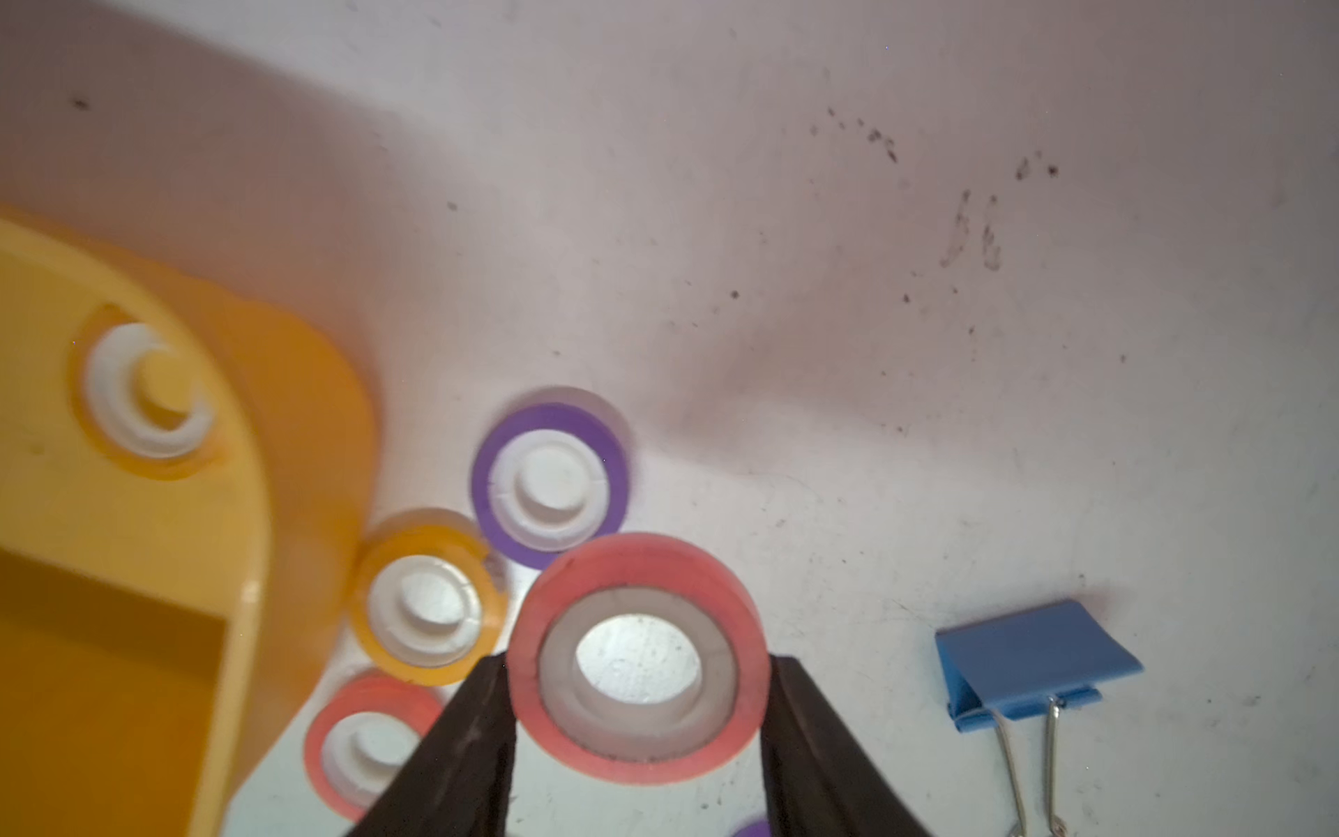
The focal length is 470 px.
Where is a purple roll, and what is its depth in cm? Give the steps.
Location: (551, 460)
Endpoints: (476, 517), (619, 444)
Apparent span = sqrt((619 - 476)^2 + (517 - 444)^2) = 161 px
Actual span ≈ 5.3 cm
Distance from the camera = focal length * actual span / apparent span = 470 * 5.3 / 161 = 15.5 cm
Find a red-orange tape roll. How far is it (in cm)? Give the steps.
Location: (625, 573)
Endpoints: (507, 659), (769, 659)
Apparent span = 769 - 507 = 262 px
Actual span ≈ 5.2 cm
Distance from the camera = focal length * actual span / apparent span = 470 * 5.2 / 262 = 9.3 cm
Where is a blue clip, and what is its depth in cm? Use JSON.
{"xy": [1015, 660], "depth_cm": 15.0}
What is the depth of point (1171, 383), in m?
0.150
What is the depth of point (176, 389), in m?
0.148
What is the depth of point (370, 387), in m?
0.150
